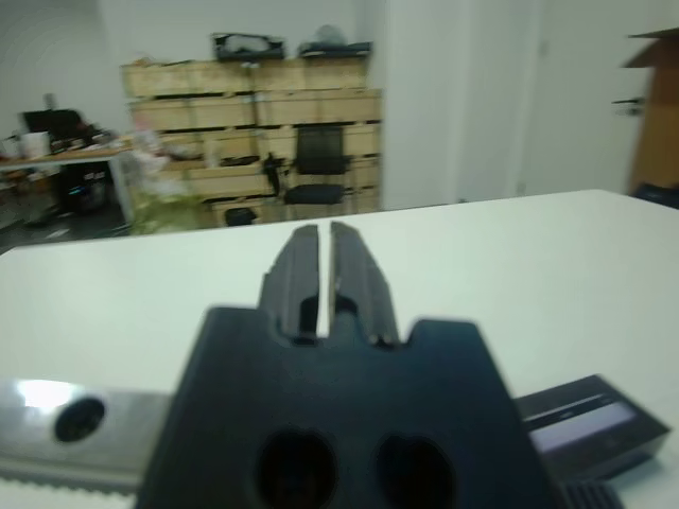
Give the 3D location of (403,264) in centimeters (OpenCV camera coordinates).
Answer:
(12.7, 1.3, 48.0)

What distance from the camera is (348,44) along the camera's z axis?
2.889 meters

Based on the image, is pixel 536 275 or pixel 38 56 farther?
pixel 38 56

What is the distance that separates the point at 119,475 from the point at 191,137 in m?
3.254

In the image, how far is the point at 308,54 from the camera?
109.19 inches

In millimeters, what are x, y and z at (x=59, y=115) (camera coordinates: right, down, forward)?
(-2571, -1388, 3033)

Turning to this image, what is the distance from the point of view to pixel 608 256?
472 mm

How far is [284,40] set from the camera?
275.6cm

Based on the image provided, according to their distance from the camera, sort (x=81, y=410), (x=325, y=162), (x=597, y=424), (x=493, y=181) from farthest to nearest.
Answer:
1. (x=493, y=181)
2. (x=325, y=162)
3. (x=597, y=424)
4. (x=81, y=410)

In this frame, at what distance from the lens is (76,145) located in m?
3.149

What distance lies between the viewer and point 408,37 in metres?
2.470

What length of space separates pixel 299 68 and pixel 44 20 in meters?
2.546

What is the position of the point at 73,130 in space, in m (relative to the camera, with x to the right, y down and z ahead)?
(-2.476, -1.251, 3.100)

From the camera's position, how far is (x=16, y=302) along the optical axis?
425 mm

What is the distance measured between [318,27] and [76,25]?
2343 millimetres

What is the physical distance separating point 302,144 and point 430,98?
1153 mm

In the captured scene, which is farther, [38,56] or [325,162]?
[38,56]

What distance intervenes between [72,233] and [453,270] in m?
3.315

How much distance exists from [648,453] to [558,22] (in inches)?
128.22

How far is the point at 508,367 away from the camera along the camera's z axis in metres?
0.281

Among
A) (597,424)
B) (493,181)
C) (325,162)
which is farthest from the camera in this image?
(493,181)

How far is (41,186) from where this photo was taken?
330.9 cm

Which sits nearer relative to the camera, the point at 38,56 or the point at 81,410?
the point at 81,410
